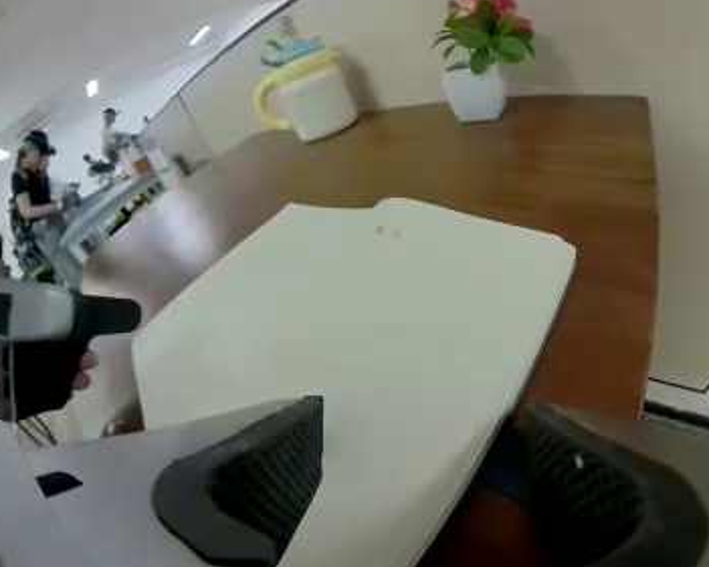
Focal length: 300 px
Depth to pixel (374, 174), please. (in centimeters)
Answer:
30.6 centimetres
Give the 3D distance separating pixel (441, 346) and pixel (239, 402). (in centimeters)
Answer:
11.4 centimetres
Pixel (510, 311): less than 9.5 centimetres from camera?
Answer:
no
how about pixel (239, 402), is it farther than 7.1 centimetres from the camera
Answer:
yes
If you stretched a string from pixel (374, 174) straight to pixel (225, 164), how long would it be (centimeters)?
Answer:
53.1 centimetres
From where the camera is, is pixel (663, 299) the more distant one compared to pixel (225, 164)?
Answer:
no
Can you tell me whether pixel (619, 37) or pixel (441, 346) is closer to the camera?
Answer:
pixel (441, 346)
